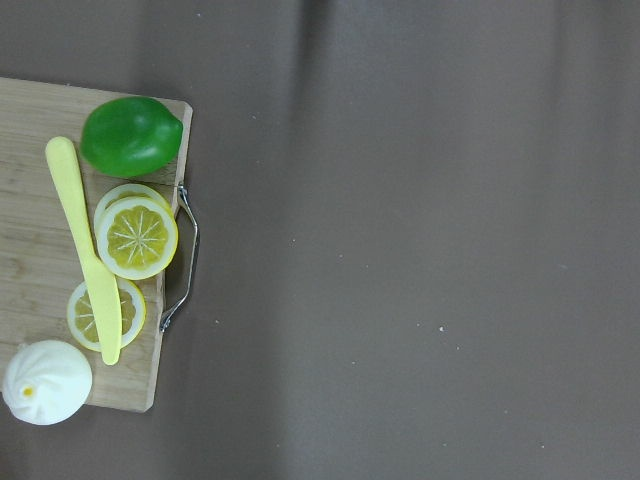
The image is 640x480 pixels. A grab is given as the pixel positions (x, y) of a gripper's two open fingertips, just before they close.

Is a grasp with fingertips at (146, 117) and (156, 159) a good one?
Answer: No

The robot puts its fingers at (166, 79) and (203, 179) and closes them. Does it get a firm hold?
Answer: No

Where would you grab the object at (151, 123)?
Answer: [[84, 171], [194, 114]]

